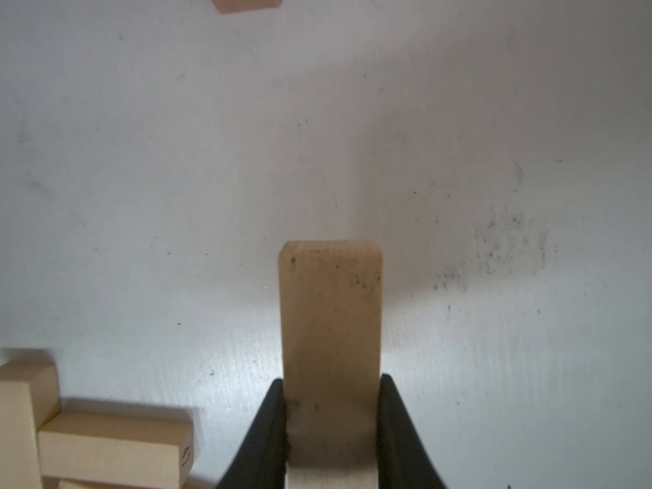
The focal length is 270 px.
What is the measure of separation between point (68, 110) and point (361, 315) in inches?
6.58

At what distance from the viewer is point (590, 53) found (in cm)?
12.7

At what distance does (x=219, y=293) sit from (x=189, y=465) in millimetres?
92

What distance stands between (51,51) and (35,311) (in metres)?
0.123

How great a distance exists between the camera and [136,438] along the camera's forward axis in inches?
5.57

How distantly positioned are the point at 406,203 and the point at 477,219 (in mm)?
35

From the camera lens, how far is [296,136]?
13.4 centimetres

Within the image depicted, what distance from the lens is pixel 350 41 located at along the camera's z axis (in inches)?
5.09

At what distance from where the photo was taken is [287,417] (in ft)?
0.266

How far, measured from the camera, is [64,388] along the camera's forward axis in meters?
0.151

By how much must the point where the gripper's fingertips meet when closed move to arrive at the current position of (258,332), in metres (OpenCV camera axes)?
(-0.034, -0.007, 0.046)

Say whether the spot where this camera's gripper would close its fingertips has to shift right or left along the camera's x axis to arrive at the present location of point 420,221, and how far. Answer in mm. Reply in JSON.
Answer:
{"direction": "right", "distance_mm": 48}

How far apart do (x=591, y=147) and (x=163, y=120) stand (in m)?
0.205

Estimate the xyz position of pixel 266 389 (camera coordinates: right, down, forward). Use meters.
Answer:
(-0.032, 0.072, 0.146)

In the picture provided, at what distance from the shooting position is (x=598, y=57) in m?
0.127

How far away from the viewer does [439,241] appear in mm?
138

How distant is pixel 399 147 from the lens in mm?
134

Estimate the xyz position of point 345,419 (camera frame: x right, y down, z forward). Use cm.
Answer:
(0.6, 4.8, 8.2)

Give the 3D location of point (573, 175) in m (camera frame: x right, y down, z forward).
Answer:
(0.118, -0.031, 0.132)

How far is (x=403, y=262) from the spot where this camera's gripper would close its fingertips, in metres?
0.072

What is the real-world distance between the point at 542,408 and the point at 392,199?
0.129m

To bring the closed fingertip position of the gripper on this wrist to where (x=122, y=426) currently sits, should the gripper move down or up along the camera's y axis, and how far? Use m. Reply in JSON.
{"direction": "down", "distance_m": 0.041}
